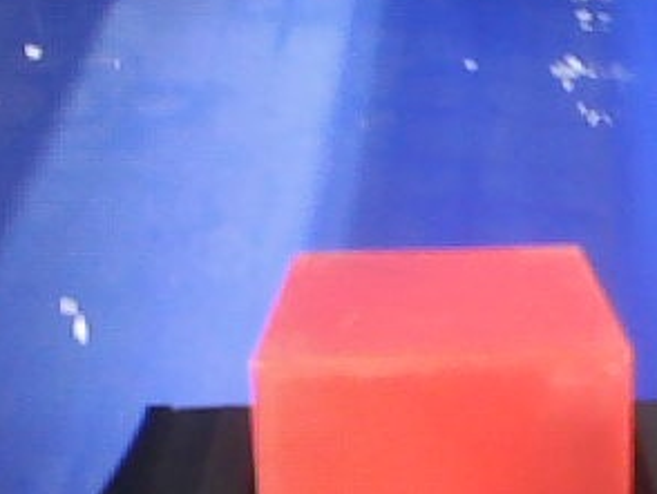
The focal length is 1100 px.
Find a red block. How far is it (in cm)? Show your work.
Location: (445, 412)
Edge pixels: (257, 475), (630, 465)
Apparent size = √((630 - 257)² + (475 - 465)²) = 373 px
Real size ≈ 3.4 cm
Depth = focal length × real size / apparent size = 1100 × 3.4 / 373 = 10.0 cm
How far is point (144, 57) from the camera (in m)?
0.519
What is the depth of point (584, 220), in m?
0.460
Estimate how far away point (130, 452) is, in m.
0.104
